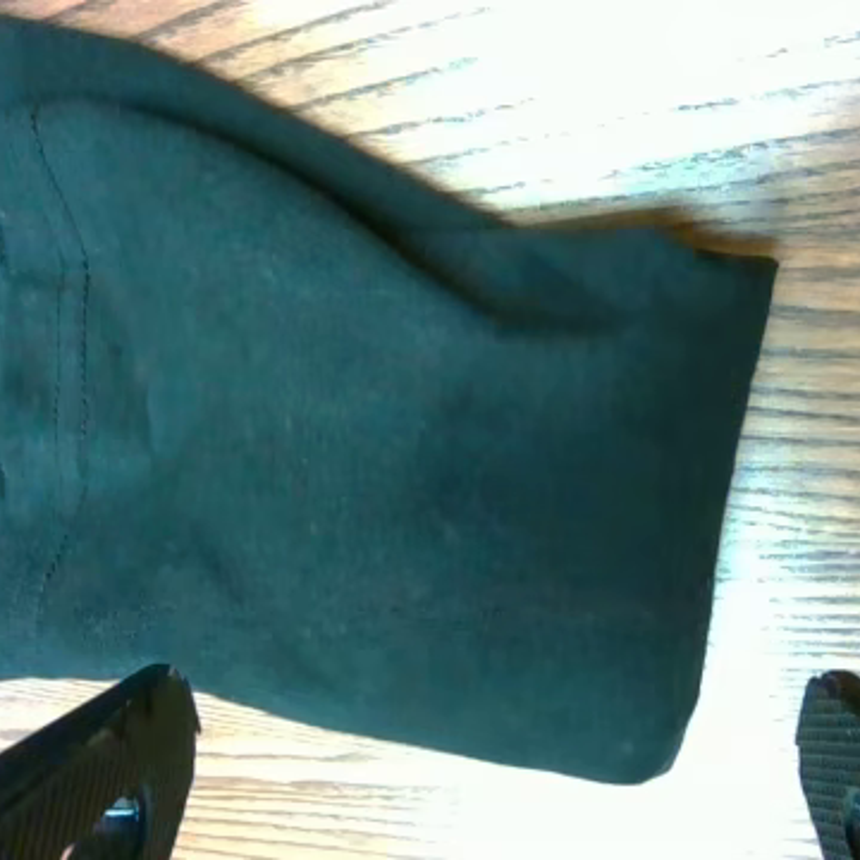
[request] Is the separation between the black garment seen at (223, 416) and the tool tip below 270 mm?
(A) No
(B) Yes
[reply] B
